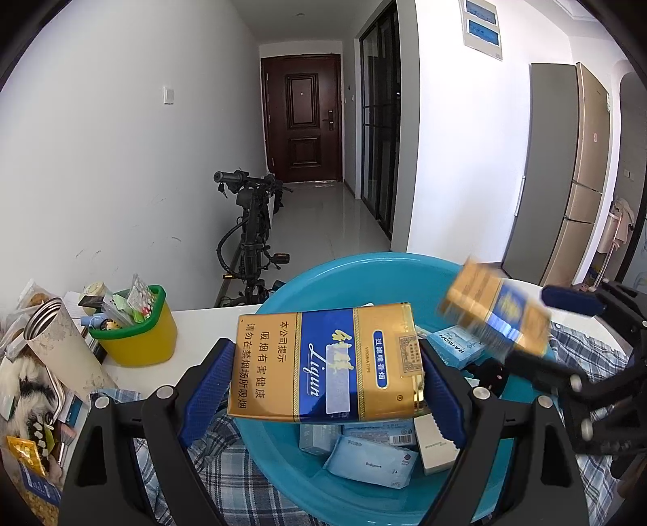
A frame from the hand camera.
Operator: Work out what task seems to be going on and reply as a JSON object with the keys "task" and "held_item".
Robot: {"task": "moving packaged items into or out of a round tub", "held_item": "gold and blue package"}
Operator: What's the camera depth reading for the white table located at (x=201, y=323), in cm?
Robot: about 38.8 centimeters
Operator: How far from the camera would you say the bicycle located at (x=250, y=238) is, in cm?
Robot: about 98.1 centimeters
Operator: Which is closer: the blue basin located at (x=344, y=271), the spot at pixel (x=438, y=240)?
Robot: the blue basin located at (x=344, y=271)
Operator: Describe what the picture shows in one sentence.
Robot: Black gripper jaws hold a packaged item over a round tub of small packs and boxes on a table, with a hallway leading to a closed door in the background.
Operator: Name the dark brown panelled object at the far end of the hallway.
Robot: A door
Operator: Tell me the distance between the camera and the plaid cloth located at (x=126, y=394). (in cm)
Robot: about 22.1 centimeters
